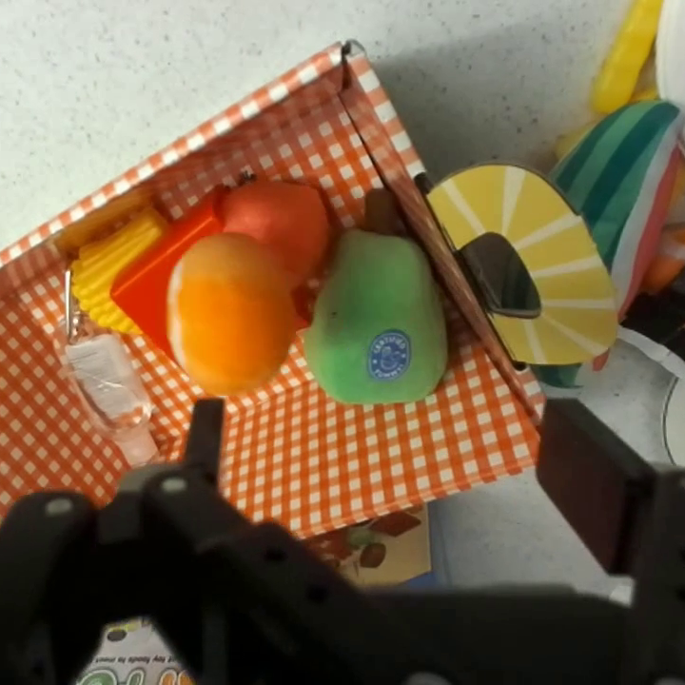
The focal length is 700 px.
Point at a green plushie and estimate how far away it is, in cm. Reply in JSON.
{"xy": [376, 334], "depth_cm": 29.7}
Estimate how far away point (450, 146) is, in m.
0.31
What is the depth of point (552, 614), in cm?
9.2
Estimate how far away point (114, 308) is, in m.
0.35
